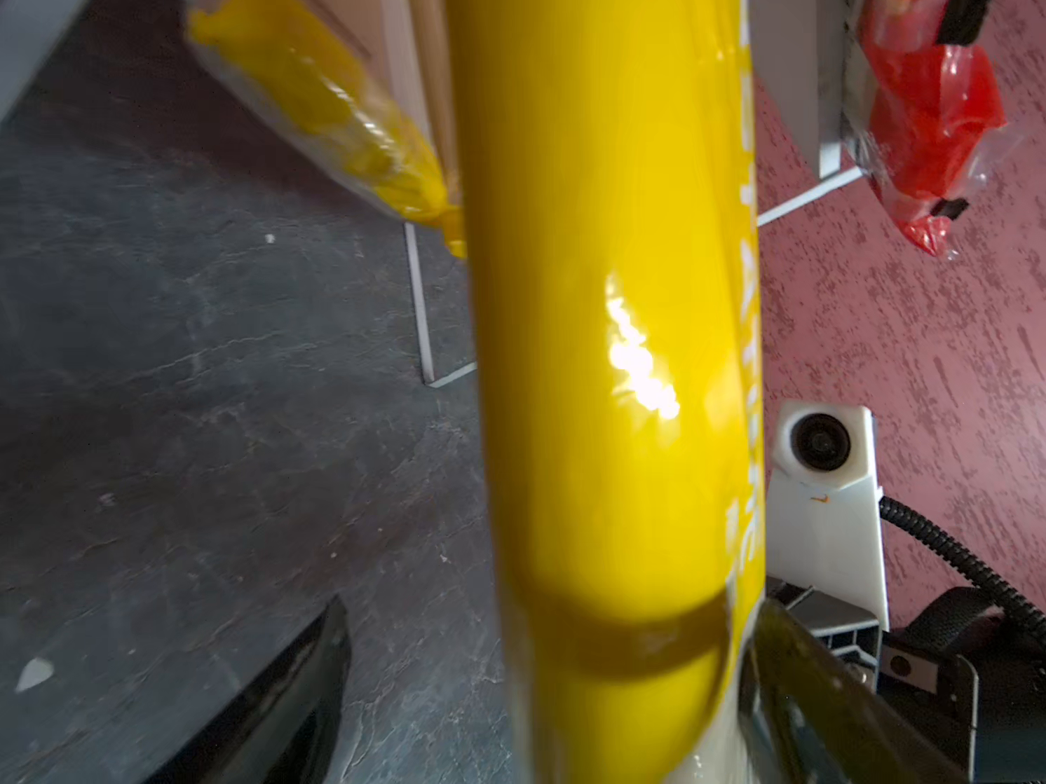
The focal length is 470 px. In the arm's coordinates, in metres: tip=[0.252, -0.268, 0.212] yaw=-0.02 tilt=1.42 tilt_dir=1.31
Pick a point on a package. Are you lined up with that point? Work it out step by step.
Package: pixel (611, 307)
Spot straight below the gripper: (79, 750)
Error right in the image ≈ -0.050 m (measured parallel to the ground, though from here the point appears right of the landing spot)
Error up in the image ≈ 0.013 m
Image right, in the arm's axes = (cos(yaw), sin(yaw)) = (cos(-0.02), sin(-0.02)) = (1.000, -0.020)
Image up, in the arm's axes = (-sin(yaw), cos(yaw)) = (0.020, 1.000)
Move = error right × image right + error up × image up = -0.050 × (1.000, -0.020) + 0.013 × (0.020, 1.000) = (-0.050, 0.014) m
New position = tip + move = (0.252, -0.268) + (-0.050, 0.014) = (0.202, -0.254) m
Distance to move = √((-0.050)² + 0.014²) = 0.052 m
Lined up (within 0.02 m)? 0.052 ≥ 0.02, so no
